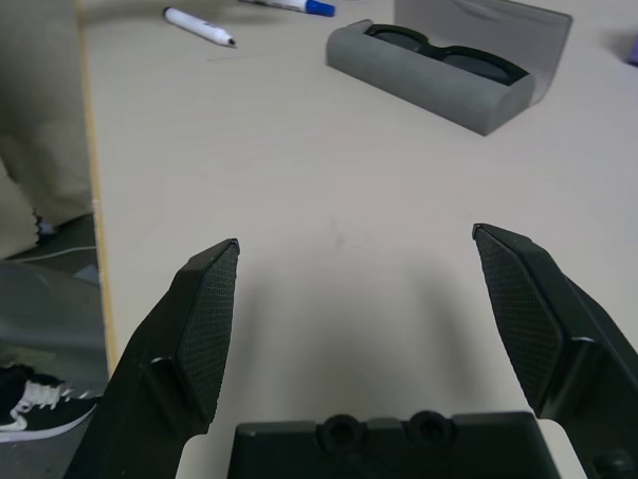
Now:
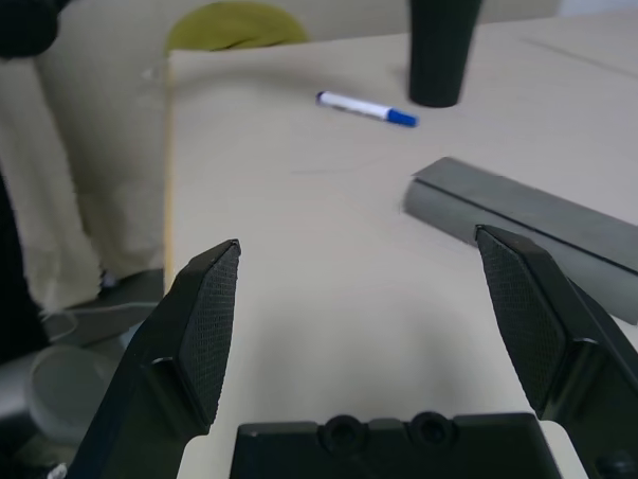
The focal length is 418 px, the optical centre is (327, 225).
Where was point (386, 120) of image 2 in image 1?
[306, 11]
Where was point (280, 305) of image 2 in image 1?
[208, 160]
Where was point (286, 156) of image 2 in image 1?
[207, 45]
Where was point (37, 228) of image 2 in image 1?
out of view
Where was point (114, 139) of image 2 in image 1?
[27, 73]
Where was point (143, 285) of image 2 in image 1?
[83, 230]
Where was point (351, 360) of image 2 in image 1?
[274, 194]
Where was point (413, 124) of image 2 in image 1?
[331, 14]
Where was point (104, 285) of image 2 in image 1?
[41, 233]
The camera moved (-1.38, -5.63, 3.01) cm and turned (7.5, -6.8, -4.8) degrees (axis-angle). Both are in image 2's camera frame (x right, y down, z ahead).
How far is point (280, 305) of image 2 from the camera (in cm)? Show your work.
Match in image 1: (208, 160)
Lens distortion: small
With the camera's turn undone = (208, 160) rotated by (-7.5, 6.8, 4.8) degrees = (265, 209)
Disparity in y = 209 − 305 = -96 px
Pixels from centre = 209 − 225 = -16 px
Depth = (focal length × move down − pixels from centre × move ahead) / disparity = (418 × (-5.63) − (-16) × 3.01) / (-96) = (-2353.34 − (-48.16)) / (-96) = -2305.18 / (-96) = 24.0 cm
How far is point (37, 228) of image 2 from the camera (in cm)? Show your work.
Match in image 1: out of view, so can't triangulate
Depth by eye ≈ 103.7 cm
